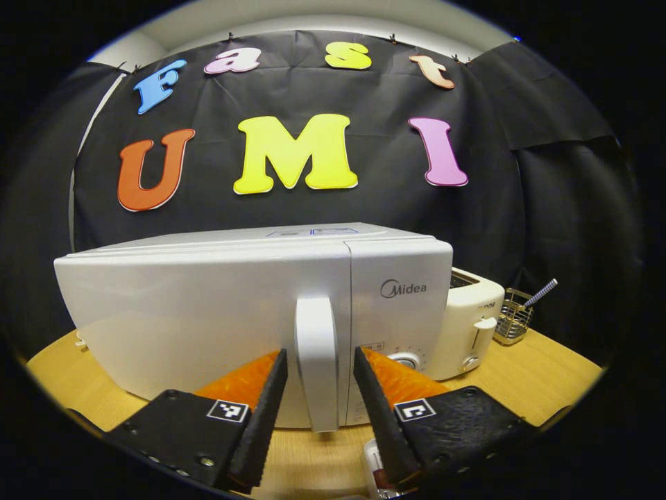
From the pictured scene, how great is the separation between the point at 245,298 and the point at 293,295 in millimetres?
28

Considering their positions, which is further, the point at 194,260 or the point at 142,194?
the point at 142,194

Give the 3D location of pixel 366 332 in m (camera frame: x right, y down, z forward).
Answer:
(0.021, 0.058, 0.128)

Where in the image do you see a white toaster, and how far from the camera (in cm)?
(472, 326), 20.9 cm

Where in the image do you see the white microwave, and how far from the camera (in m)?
(202, 312), 0.114 m

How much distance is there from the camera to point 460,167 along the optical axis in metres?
0.583

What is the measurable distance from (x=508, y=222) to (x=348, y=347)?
773mm

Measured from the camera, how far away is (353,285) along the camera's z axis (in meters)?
0.121

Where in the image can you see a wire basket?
[513, 316]

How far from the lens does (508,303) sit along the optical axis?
0.966 ft

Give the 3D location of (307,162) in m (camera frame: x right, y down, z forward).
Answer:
(-0.067, -0.272, 0.560)

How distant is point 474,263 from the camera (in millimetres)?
609

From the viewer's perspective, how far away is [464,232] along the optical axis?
1.994 ft

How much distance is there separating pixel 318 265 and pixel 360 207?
0.485 meters

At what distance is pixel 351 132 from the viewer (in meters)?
0.569

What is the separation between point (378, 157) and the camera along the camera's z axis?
0.574 metres

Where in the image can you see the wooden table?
(549, 378)

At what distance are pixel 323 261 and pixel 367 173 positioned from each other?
52.9cm

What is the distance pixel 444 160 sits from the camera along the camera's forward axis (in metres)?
0.574

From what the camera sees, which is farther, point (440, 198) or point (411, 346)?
point (440, 198)

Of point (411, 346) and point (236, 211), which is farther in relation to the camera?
point (236, 211)
